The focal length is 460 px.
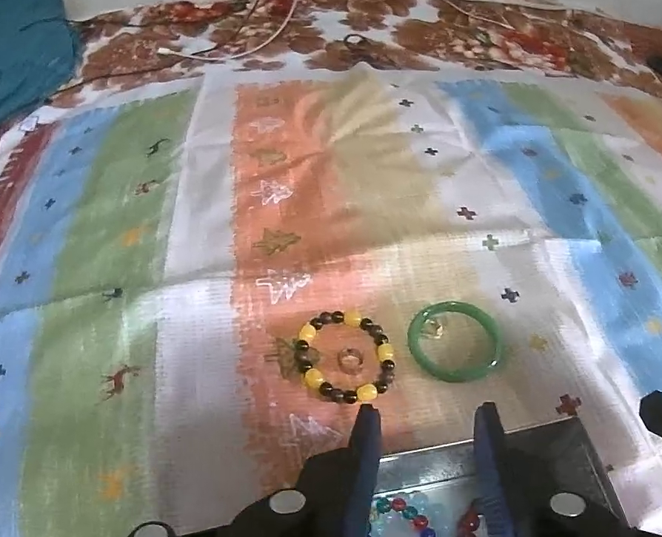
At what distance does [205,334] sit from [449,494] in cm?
21.4

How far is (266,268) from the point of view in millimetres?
386

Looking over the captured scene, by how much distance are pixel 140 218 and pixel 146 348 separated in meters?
0.161

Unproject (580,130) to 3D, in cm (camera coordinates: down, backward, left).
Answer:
(-22.4, -60.5, -37.4)

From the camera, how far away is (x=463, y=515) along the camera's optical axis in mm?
244

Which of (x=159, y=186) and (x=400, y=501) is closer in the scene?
(x=400, y=501)

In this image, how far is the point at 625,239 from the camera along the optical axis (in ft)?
1.392

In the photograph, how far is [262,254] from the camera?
1.345ft

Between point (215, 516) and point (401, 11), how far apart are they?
0.917m

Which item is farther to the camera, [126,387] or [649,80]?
[649,80]

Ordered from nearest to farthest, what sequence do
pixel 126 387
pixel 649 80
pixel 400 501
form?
pixel 400 501 → pixel 126 387 → pixel 649 80

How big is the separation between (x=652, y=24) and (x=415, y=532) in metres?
1.369

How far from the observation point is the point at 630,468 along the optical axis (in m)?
0.247

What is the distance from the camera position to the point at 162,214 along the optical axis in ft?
1.447

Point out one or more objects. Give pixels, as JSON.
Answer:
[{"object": "green bangle", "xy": [456, 342]}, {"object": "yellow-and-dark bead bracelet", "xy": [346, 359]}]

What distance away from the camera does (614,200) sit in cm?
48.1

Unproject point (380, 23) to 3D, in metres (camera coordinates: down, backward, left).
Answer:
(-0.484, -0.801, -0.076)

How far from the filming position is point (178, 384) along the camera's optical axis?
12.29 inches
